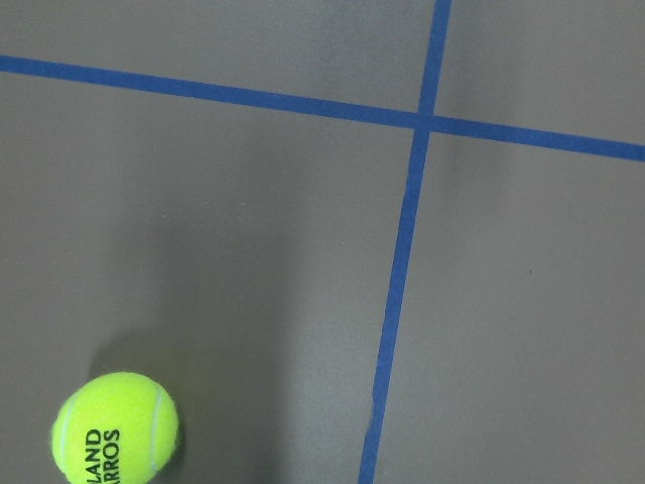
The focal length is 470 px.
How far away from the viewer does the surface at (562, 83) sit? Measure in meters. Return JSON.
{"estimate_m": 0.292}
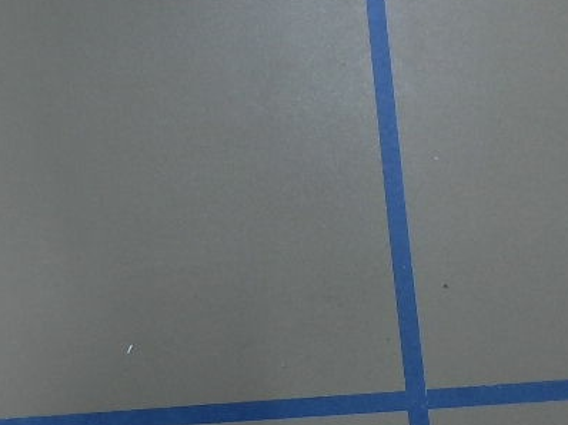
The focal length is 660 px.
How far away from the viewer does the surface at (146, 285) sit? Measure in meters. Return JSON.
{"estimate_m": 0.355}
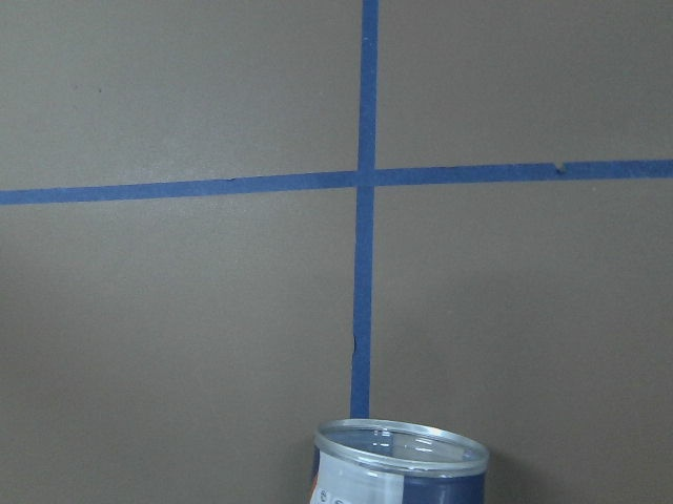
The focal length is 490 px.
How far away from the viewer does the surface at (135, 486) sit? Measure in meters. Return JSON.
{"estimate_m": 0.278}
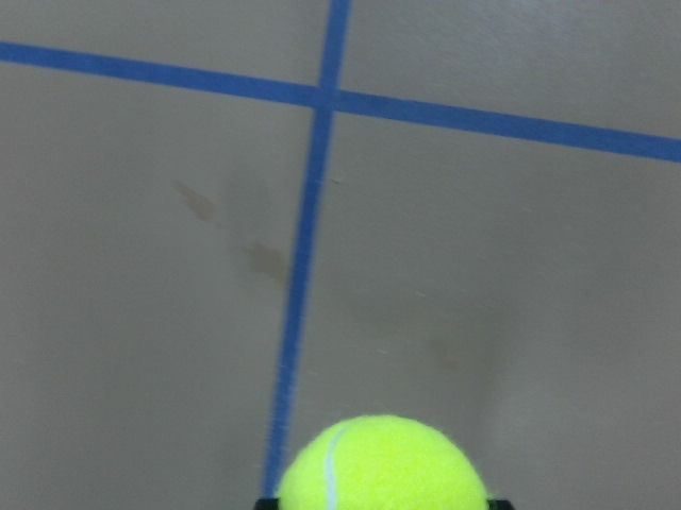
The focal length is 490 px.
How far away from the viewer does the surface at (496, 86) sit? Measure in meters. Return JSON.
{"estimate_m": 0.229}
